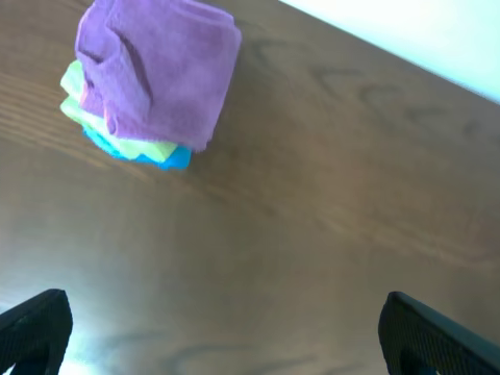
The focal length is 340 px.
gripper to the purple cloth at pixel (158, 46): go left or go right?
left

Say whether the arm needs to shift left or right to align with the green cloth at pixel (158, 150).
left

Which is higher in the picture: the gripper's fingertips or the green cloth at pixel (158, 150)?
the green cloth at pixel (158, 150)

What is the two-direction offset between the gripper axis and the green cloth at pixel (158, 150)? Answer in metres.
left: 0.077 m, down: 0.069 m

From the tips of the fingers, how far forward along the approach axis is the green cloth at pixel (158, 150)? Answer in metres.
about 0.321 m

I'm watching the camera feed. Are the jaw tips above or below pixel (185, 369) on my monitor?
above

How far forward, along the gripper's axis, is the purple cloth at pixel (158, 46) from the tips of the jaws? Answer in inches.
about 12.4 in

